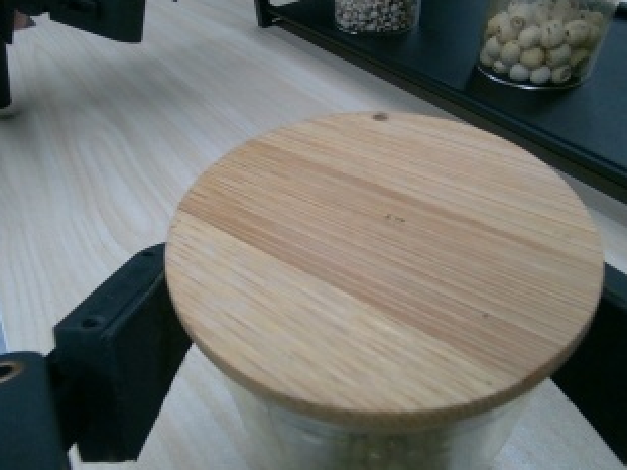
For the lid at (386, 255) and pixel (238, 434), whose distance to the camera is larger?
pixel (238, 434)
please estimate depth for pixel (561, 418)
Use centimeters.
16.3
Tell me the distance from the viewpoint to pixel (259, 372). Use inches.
2.3
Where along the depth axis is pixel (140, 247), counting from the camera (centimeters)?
24.1
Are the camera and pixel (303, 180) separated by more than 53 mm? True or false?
True
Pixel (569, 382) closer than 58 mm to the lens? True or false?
False
